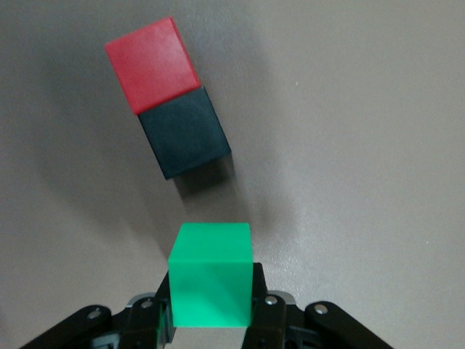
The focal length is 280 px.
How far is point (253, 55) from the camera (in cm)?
16.4
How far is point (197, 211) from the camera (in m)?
0.17
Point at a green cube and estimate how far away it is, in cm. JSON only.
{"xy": [211, 283], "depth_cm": 11.2}
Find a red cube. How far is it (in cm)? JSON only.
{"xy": [152, 64], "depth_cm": 11.9}
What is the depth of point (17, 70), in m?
0.16
